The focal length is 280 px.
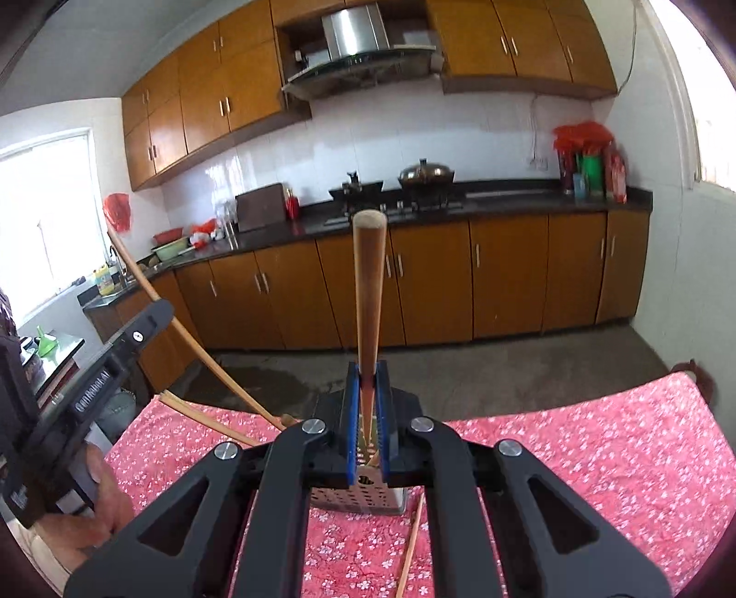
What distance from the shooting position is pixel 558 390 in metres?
1.089

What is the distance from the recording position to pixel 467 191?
1687 millimetres

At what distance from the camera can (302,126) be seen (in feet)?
5.515

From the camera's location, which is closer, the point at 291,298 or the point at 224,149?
the point at 291,298

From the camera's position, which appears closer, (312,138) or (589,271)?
(589,271)

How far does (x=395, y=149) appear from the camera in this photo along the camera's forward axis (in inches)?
65.38

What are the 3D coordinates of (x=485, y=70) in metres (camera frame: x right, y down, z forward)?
(0.620, -1.205, 1.038)

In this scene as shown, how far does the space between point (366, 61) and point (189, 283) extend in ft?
5.863

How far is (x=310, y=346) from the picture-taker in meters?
1.740

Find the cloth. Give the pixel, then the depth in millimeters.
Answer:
[574, 459], 275 millimeters

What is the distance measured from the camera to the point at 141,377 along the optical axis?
136.5 centimetres

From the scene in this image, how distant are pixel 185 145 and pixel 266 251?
1.094 metres

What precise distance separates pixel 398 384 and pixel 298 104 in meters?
1.764

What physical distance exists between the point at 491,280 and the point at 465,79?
1.132 m

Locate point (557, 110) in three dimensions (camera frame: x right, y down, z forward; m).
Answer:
(1.303, -1.294, 1.288)

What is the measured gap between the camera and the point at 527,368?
1285 mm

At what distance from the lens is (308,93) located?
1.399 metres

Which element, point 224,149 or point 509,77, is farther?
point 224,149
